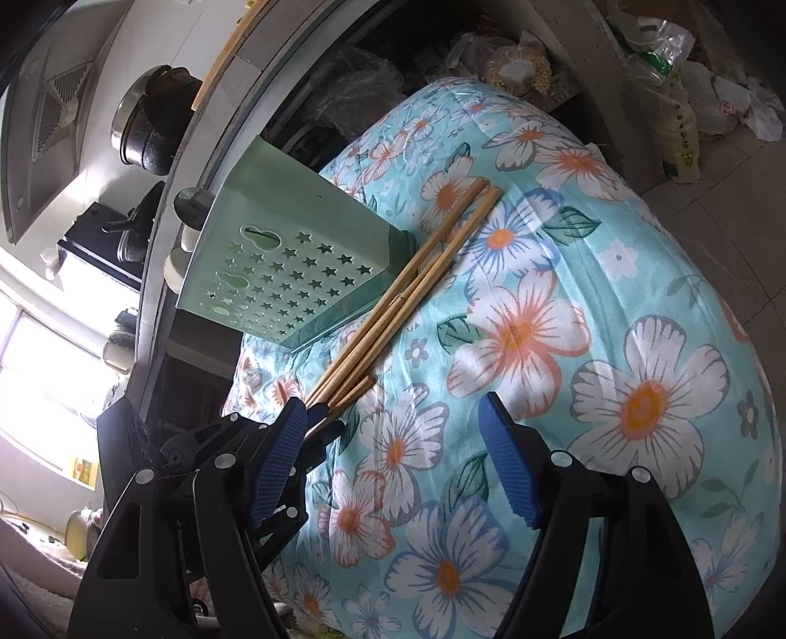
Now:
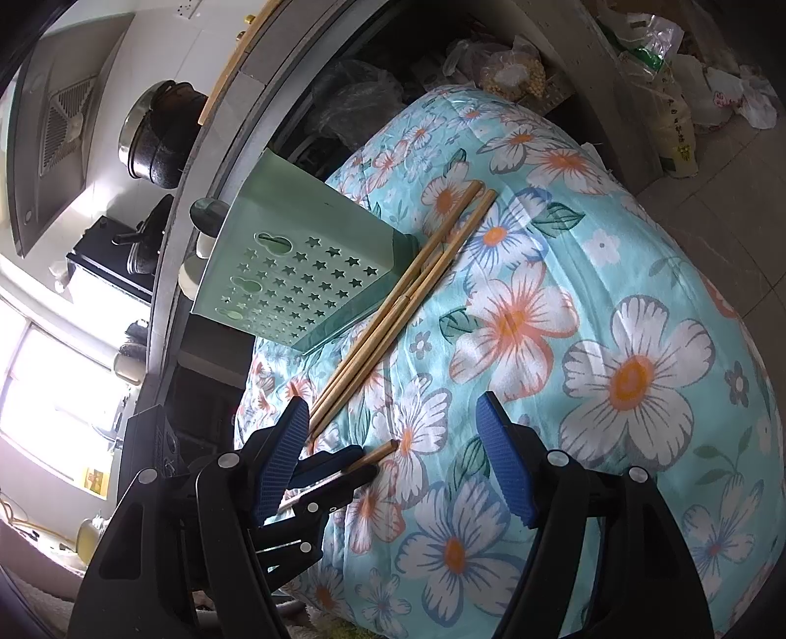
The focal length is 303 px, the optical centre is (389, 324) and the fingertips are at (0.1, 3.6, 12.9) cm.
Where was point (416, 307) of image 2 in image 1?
[412, 310]
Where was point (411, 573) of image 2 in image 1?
[402, 592]
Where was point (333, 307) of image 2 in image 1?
[324, 306]
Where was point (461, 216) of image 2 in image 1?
[463, 214]
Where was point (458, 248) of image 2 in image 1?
[459, 249]
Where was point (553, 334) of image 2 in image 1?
[563, 352]
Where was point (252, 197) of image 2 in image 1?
[238, 188]
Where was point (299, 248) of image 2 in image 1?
[288, 244]
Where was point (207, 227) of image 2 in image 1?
[190, 219]
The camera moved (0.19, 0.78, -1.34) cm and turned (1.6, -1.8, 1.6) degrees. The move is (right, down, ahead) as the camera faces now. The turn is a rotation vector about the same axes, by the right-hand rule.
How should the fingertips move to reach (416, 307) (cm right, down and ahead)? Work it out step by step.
Same point in image 1: (412, 310)
Lens distortion: small
Without the rotation = (412, 310) rotated by (-1.6, 1.8, -1.6) degrees = (421, 318)
Disparity in y = 318 − 307 = 11 px
Pixels from centre = 318 − 324 = -6 px
Depth = (focal length × move down − pixels from centre × move ahead) / disparity = (303 × 0.78 − (-6) × (-1.34)) / 11 = (236.34 − 8.04) / 11 = 228.3 / 11 = 20.8 cm
Right of the camera = (x − centre x) × depth / focal length = (416 − 389) × 20.8 / 303 = 1.9 cm
Down from the camera = (y − centre y) × depth / focal length = (307 − 324) × 20.8 / 303 = -1.2 cm
Offset = (right, down, depth) − fingertips = (1.9, -1.2, 20.8) − (0.1, 3.6, 12.9) = (1.8, -4.8, 7.9) cm
Would closing now pinch that exact spot? no
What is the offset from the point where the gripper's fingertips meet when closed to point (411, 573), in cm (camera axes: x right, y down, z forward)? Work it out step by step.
Same point in image 1: (402, 592)
Lens distortion: too large to triangulate
Estimated depth ≈ 11.3 cm
Right of the camera ≈ 1.1 cm
Down from the camera ≈ 12.5 cm
Offset = (right, down, depth) − fingertips = (1.1, 12.5, 11.3) − (0.1, 3.6, 12.9) = (1.0, 8.9, -1.6) cm
Would closing now pinch that exact spot? no
